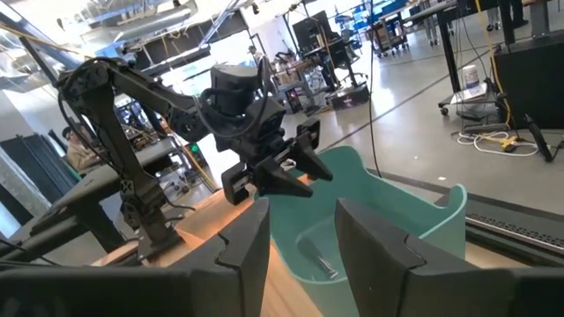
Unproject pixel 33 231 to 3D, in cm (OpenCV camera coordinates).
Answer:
(-91.6, 26.4, 105.4)

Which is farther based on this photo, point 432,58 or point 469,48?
point 432,58

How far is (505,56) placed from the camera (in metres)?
1.911

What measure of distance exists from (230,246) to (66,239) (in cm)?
124.9

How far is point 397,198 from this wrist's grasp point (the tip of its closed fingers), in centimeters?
31.5

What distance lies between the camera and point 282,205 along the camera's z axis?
1.563 ft

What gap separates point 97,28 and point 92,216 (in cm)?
492.9

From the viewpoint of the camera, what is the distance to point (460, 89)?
280.5 cm

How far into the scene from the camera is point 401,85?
420.8 centimetres

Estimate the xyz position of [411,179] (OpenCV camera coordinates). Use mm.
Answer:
(954, 137, 2061)

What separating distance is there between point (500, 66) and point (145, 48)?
553.4cm

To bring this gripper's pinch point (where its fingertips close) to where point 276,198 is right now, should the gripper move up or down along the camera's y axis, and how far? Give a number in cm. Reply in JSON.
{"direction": "down", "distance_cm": 4.4}

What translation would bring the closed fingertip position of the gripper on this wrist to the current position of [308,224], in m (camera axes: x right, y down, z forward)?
(0.041, 0.093, 0.391)

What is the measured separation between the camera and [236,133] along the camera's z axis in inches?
16.37

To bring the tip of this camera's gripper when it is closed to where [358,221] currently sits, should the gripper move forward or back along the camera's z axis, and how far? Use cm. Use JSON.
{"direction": "back", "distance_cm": 2.6}

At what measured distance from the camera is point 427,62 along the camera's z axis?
474.9 centimetres

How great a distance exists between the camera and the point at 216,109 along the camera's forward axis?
426mm

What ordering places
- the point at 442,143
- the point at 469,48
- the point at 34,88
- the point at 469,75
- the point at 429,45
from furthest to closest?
the point at 429,45
the point at 34,88
the point at 469,48
the point at 469,75
the point at 442,143

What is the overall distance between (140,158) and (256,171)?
0.964 meters

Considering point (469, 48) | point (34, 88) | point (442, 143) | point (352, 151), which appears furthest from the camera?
point (34, 88)

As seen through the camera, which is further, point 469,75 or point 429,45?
point 429,45

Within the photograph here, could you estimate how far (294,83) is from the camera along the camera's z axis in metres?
5.240

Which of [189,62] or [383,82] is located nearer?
[383,82]

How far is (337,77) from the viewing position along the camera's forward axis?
191.10 inches

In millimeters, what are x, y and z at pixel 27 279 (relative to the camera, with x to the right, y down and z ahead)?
(-30, 14, 34)

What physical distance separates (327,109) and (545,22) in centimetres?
304.5

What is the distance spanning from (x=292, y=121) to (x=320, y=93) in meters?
0.730
